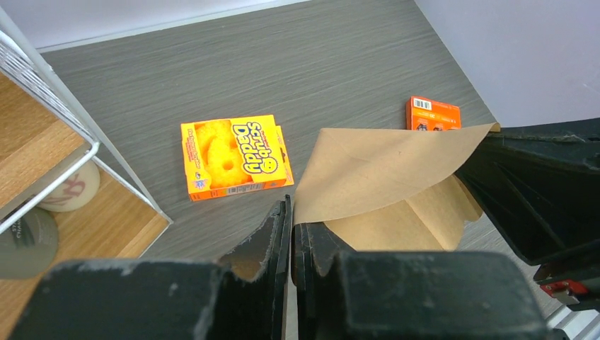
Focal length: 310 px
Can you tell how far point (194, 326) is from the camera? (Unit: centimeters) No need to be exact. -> 3 cm.
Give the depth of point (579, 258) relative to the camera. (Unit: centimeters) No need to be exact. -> 13 cm from the camera.
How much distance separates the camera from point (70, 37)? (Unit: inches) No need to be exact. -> 19 in, roughly.
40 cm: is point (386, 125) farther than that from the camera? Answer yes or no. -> Yes
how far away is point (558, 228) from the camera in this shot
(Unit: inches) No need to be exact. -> About 5 in from the camera.
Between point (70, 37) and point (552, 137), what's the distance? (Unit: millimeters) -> Somewhere around 613 mm.
